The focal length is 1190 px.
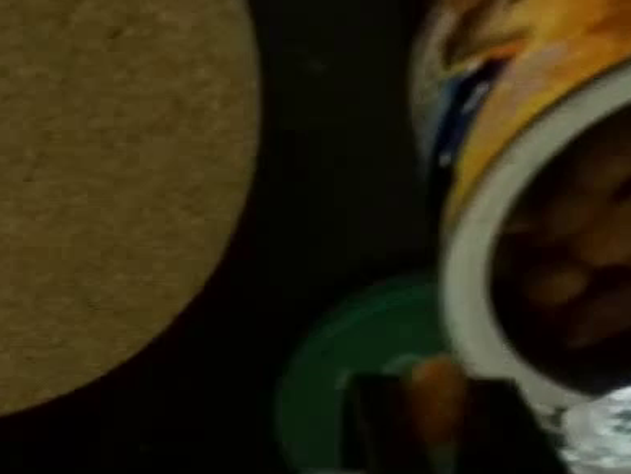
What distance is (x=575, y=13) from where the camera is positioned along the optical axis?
0.180 metres

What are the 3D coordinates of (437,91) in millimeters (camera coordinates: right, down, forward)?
(20, -24, 204)

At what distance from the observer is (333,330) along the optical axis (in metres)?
0.274

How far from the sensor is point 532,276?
0.663ft

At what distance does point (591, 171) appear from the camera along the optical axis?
7.67 inches

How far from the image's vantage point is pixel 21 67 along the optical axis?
22.0cm

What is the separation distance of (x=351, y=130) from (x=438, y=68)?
0.042 m

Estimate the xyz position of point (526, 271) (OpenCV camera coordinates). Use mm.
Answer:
(35, 6, 202)

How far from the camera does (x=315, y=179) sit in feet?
0.827

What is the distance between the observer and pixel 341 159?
249 millimetres

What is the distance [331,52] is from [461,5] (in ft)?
0.109

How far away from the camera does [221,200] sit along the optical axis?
243 millimetres

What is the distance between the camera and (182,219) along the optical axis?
24.6cm

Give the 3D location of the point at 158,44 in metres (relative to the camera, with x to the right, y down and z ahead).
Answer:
(-0.029, -0.035, 0.219)

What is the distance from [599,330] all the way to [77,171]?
0.104m

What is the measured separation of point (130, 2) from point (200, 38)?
1.4cm

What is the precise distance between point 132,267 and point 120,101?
0.042 metres
